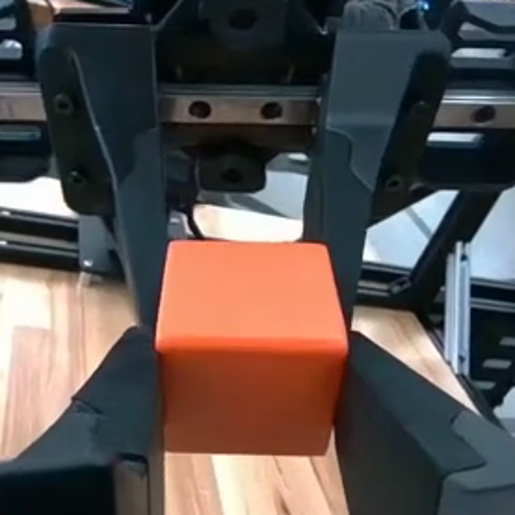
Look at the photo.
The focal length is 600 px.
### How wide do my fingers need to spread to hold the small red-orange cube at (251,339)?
3.1 centimetres

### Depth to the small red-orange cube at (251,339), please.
9.7 centimetres

